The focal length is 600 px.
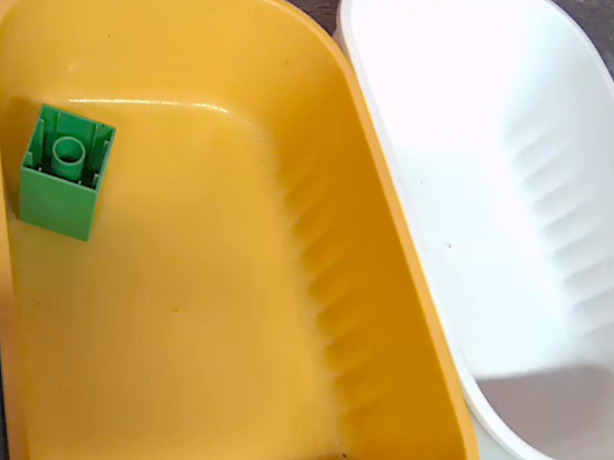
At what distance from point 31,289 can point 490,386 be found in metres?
0.233

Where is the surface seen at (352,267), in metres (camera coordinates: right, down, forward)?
(0.018, 0.017, 0.284)

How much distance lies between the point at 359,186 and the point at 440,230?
0.334ft

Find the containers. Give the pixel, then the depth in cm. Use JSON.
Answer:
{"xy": [193, 378], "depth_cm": 25.7}

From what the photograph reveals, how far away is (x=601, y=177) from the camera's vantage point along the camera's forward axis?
0.378 metres

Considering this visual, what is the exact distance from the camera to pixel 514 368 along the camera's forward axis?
0.348 meters

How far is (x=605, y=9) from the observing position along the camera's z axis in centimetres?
56.5

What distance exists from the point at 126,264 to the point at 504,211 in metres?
0.238

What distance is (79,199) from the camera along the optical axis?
0.232 metres

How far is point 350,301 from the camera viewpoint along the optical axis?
283 millimetres

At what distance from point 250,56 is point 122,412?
0.172 m

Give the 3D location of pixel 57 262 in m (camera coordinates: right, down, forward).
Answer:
(-0.108, 0.013, 0.249)

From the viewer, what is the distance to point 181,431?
24.4cm

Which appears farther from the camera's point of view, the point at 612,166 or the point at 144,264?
the point at 612,166

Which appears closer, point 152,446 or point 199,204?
point 152,446

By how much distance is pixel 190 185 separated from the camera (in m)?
0.302

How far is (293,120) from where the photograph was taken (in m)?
0.317

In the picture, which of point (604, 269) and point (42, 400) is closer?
point (42, 400)
